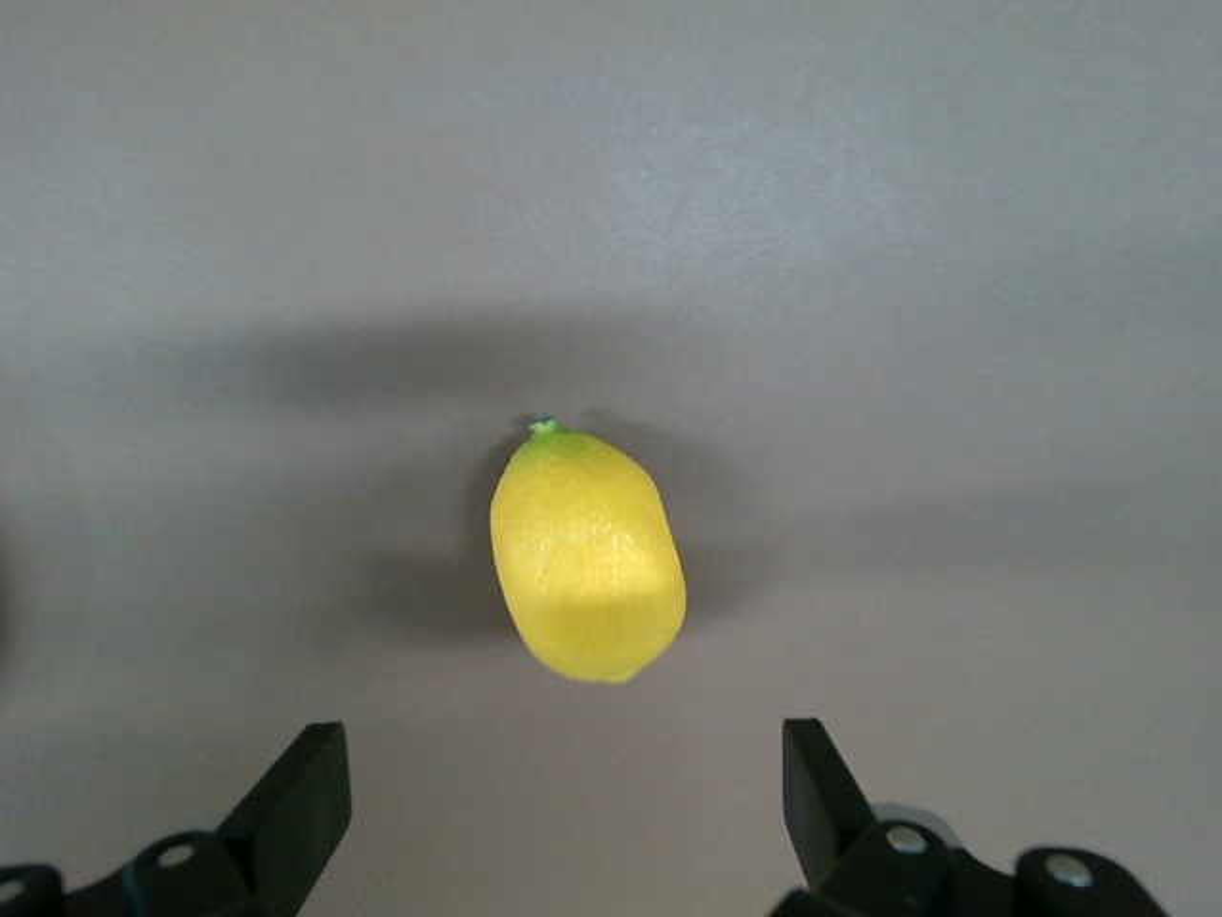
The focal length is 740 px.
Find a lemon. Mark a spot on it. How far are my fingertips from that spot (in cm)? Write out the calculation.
Where the fingertips would meet: at (567, 730), depth ≈ 16.4 cm
Lemon: at (589, 560), depth ≈ 22.3 cm
Ahead = object depth - fingertip depth = 22.3 - 16.4 = 5.9 cm
Right of the fingertips ≈ 0.3 cm
Down from the fingertips ≈ -3.0 cm
Distance = √(ahead² + right² + down²) = √(5.9² + 0.3² + (-3.0)²) = 6.6 cm
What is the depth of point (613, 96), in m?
0.25
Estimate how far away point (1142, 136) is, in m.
0.25
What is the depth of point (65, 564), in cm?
28.5
